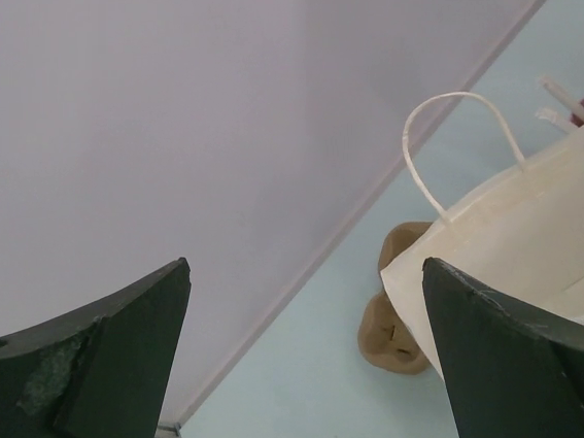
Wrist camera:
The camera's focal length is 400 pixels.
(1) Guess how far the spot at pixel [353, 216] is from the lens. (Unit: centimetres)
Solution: 76.1 centimetres
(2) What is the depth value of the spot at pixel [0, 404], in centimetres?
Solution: 6.1 centimetres
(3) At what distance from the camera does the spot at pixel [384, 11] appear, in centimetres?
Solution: 61.6 centimetres
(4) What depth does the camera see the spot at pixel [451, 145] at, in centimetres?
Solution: 70.0 centimetres
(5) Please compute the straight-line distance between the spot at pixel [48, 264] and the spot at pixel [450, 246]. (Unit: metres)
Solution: 0.506 metres
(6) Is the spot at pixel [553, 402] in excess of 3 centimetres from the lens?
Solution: yes
